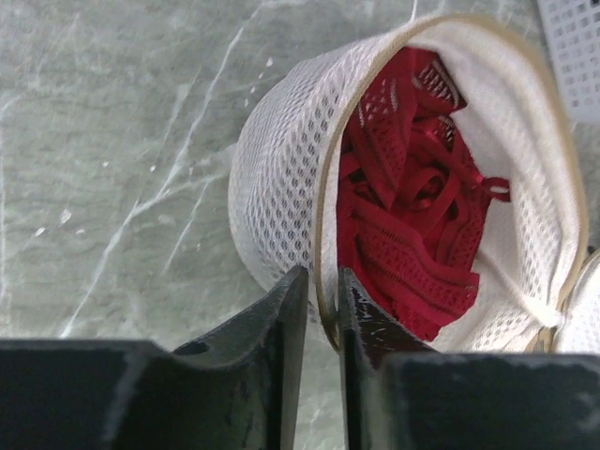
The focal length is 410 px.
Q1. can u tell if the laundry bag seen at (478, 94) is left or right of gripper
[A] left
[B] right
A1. B

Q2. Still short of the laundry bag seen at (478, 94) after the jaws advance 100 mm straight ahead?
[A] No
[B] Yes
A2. A

